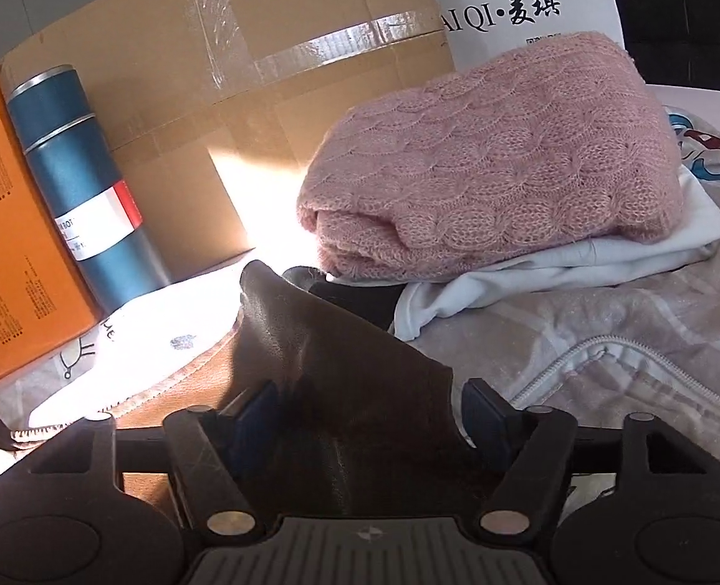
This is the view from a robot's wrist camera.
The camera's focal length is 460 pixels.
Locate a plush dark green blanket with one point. I can't spot any plush dark green blanket.
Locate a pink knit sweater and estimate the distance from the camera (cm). (495, 155), 22cm
